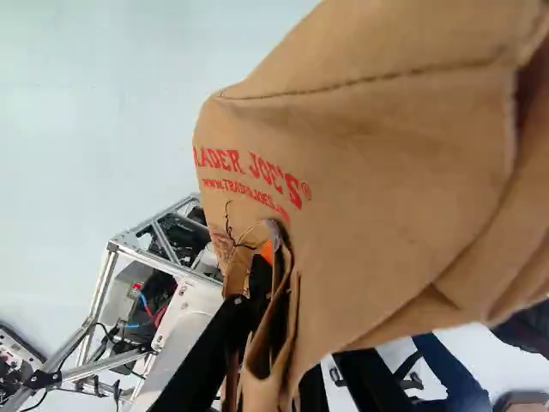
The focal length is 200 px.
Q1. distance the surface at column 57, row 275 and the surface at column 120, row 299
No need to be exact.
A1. 948 mm

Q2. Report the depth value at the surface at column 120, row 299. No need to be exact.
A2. 581 mm

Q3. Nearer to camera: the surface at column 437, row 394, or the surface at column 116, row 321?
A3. the surface at column 116, row 321

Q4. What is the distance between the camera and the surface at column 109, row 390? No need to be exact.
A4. 633 mm

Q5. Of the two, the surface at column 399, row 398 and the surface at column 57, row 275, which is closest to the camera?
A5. the surface at column 399, row 398

